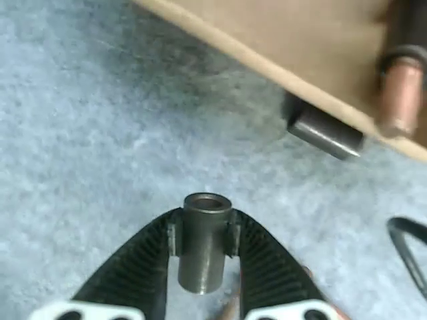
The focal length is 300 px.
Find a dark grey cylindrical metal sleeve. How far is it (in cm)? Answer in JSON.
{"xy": [202, 261], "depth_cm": 11.2}
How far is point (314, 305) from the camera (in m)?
0.076
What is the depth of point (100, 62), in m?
0.143
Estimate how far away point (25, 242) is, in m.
0.182
